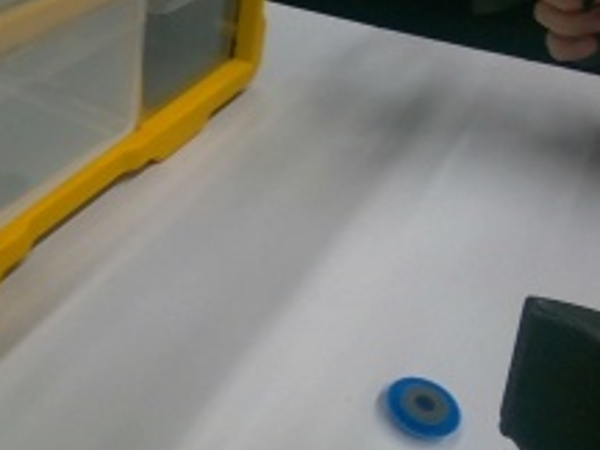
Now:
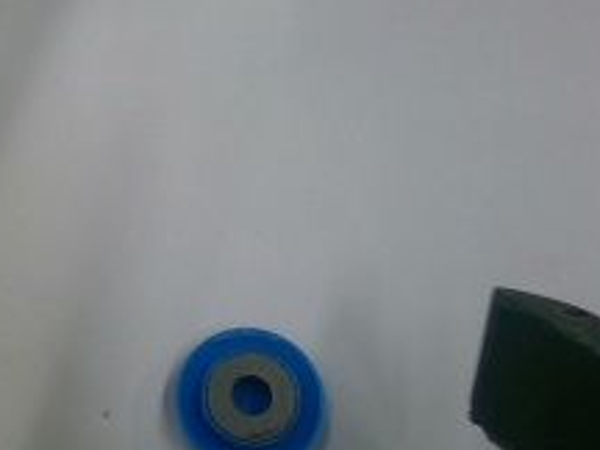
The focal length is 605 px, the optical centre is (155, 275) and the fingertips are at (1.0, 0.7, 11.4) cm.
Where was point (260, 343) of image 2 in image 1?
[432, 385]
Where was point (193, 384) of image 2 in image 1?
[396, 393]
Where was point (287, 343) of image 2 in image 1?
[445, 388]
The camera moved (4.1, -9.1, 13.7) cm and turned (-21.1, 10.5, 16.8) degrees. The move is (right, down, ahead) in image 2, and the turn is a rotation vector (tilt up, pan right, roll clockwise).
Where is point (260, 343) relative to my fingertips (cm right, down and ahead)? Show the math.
In image 1: (432, 385)
Lens distortion: small
Without the rotation = (432, 385) rotated by (21.1, -10.5, -16.8) degrees = (299, 96)
Shift in y = 96 - 343 = -247 px
Pixels from centre = 96 - 275 = -179 px
Depth = (focal length * move down - pixels from centre * move ahead) / shift = (605 * (-9.1) - (-179) * 13.7) / (-247) = (-5505.5 - (-2452.3)) / (-247) = -3053.2 / (-247) = 12.4 cm
Right of the camera = (x - centre x) * depth / focal length = (260 - 155) * 12.4 / 605 = 2.2 cm
Down from the camera = (y - centre y) * depth / focal length = (343 - 275) * 12.4 / 605 = 1.4 cm
Offset = (right, down, depth) - fingertips = (2.2, 1.4, 12.4) - (1.0, 0.7, 11.4) = (1.2, 0.7, 1.0) cm
If I closed now, would that point be between the fingertips? maybe
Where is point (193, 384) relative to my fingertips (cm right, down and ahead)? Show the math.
In image 1: (396, 393)
Lens distortion: small
Without the rotation = (396, 393) rotated by (21.1, -10.5, -16.8) degrees = (268, 113)
Shift in y = 113 - 384 = -271 px
Pixels from centre = 113 - 275 = -162 px
Depth = (focal length * move down - pixels from centre * move ahead) / shift = (605 * (-9.1) - (-162) * 13.7) / (-271) = (-5505.5 - (-2219.4)) / (-271) = -3286.1 / (-271) = 12.1 cm
Right of the camera = (x - centre x) * depth / focal length = (193 - 155) * 12.1 / 605 = 0.8 cm
Down from the camera = (y - centre y) * depth / focal length = (384 - 275) * 12.1 / 605 = 2.2 cm
Offset = (right, down, depth) - fingertips = (0.8, 2.2, 12.1) - (1.0, 0.7, 11.4) = (-0.2, 1.5, 0.7) cm
If I closed now, would that point be between the fingertips? maybe
